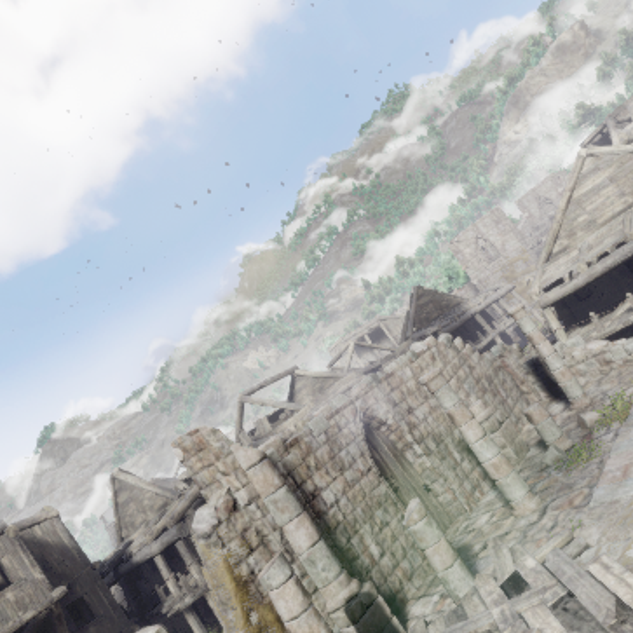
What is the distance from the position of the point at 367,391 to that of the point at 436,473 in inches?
119

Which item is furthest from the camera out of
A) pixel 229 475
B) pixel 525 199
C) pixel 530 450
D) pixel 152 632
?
pixel 525 199

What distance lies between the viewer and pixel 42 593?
18216 millimetres

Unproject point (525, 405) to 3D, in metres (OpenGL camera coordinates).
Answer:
(8.08, -3.50, -21.68)

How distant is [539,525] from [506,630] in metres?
4.27

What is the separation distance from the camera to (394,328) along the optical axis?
66.8 meters

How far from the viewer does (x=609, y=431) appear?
15.2m

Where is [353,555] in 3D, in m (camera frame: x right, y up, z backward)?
(0.83, -5.45, -12.55)

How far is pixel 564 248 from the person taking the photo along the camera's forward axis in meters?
25.0

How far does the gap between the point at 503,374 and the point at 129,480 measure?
1815cm

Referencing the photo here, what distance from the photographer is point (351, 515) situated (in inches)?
517

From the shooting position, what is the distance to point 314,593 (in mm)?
11048

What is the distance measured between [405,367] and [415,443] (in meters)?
2.79

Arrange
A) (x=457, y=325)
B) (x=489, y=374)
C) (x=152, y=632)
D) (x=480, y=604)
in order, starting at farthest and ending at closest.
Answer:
1. (x=457, y=325)
2. (x=489, y=374)
3. (x=480, y=604)
4. (x=152, y=632)

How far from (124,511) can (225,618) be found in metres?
20.3

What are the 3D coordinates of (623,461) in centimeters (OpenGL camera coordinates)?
(640, -305, -1172)

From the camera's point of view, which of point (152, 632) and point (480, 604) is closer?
point (152, 632)

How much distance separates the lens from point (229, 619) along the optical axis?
1054 cm

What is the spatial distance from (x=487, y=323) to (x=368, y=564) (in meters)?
35.3

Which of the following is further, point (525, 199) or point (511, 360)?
point (525, 199)

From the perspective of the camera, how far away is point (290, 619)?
8096 mm

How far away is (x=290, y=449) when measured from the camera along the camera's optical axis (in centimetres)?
1301

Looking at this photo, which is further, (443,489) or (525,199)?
(525,199)
